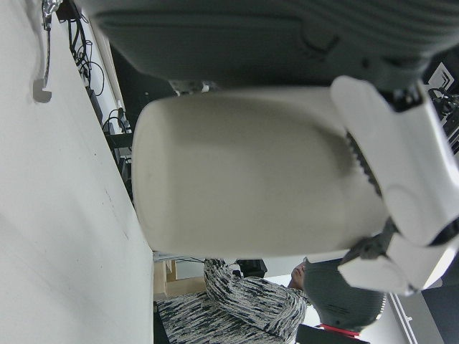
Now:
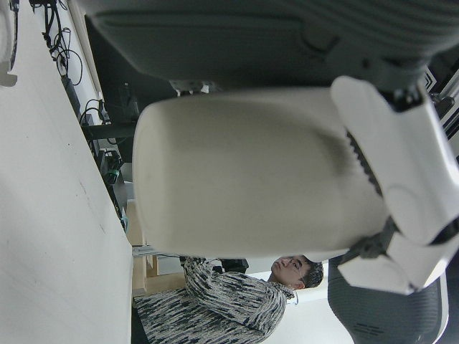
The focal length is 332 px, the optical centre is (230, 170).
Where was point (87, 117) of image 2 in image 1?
[109, 126]
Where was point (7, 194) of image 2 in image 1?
[44, 205]
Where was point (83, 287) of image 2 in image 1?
[110, 292]
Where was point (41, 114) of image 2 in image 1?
[71, 127]
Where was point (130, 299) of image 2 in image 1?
[151, 302]
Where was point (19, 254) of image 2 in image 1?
[55, 262]
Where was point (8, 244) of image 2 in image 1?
[46, 253]
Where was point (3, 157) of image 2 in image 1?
[40, 170]
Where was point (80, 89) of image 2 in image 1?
[102, 100]
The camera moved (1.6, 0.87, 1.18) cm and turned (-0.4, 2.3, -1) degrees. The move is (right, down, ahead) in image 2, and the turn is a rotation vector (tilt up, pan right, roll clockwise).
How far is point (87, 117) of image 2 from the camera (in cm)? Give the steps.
In image 1: (109, 126)
Lens distortion: small
Without the rotation = (109, 126) rotated by (0.4, -2.3, 1) degrees = (94, 121)
Shift in x = 94 - 87 = 7 px, too small to triangulate
Depth ≈ 100.6 cm
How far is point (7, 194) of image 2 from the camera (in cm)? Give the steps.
In image 1: (44, 205)
Lens distortion: small
Without the rotation = (44, 205) rotated by (0.4, -2.3, 1) degrees = (26, 200)
Shift in x = 26 - 7 = 19 px
Pixels from centre = 26 - 230 = -204 px
Depth = (focal length * move right - pixels from centre * move ahead) / shift = (332 * 1.6 - (-204) * 1.18) / 19 = (531.2 - (-240.72)) / 19 = 771.92 / 19 = 40.6 cm
